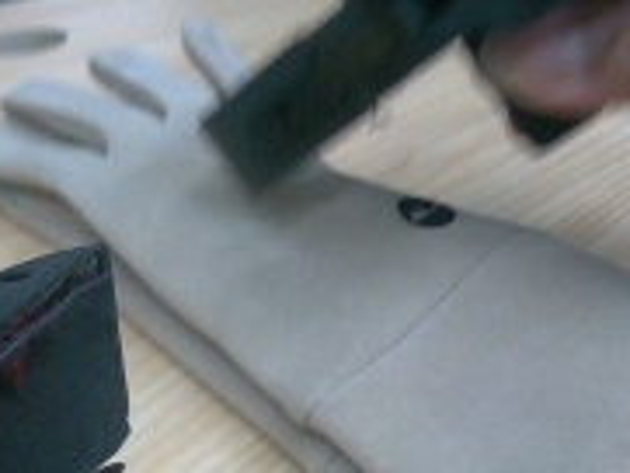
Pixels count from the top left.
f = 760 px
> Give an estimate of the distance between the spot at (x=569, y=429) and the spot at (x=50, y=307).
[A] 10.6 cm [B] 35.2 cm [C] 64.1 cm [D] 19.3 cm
[A]
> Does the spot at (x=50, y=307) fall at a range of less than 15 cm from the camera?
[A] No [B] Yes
[B]
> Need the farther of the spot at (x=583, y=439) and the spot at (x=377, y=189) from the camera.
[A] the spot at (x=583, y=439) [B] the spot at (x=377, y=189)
[B]
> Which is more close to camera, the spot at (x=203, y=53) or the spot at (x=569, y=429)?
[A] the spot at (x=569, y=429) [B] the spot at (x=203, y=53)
[A]
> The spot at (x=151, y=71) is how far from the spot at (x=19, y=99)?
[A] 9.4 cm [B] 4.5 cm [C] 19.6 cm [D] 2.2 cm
[B]
